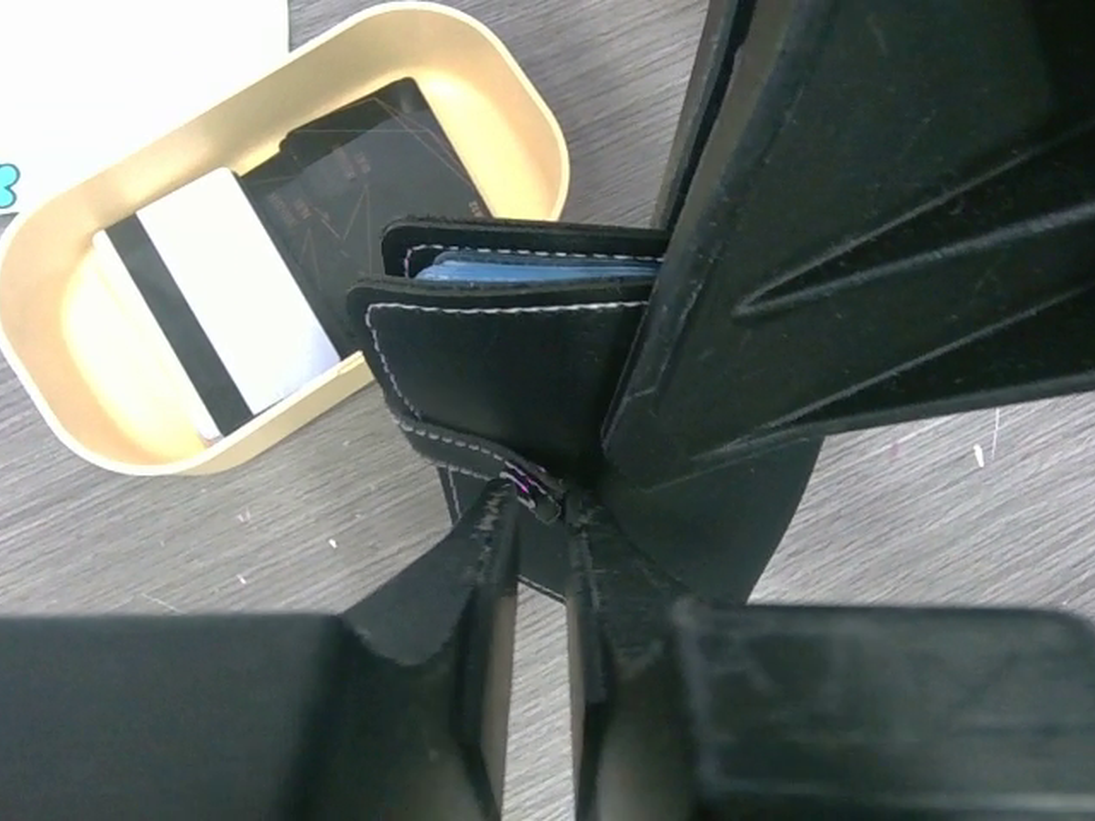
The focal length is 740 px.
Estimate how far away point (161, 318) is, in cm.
25.7
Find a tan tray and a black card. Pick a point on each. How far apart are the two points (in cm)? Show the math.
Tan tray: at (82, 363), depth ≈ 26.1 cm
Black card: at (365, 170), depth ≈ 27.4 cm
Offset in the image plane ≈ 12.1 cm
Depth offset = 27.4 - 26.1 = 1.3 cm
Straight-line distance = √(offset in the image plane² + depth offset²) = √(12.1² + 1.3²) = 12.2 cm
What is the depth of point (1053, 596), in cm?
28.4
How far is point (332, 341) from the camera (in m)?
0.262
